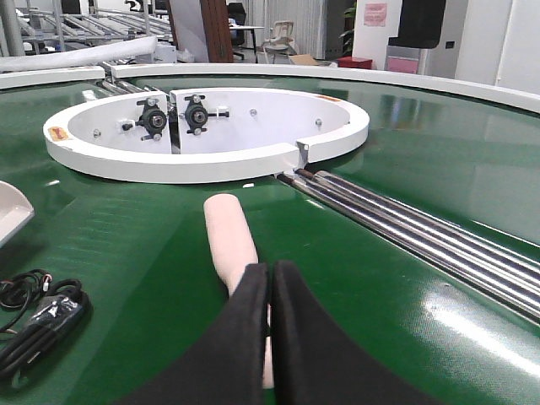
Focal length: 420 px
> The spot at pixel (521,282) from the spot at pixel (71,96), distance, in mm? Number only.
1167
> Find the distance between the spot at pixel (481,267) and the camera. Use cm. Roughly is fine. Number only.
43
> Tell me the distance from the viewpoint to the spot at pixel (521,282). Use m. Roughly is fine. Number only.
0.41
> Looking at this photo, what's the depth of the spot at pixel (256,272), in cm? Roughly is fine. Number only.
11
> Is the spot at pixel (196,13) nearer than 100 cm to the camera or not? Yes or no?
No.
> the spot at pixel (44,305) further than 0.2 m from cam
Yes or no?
Yes.
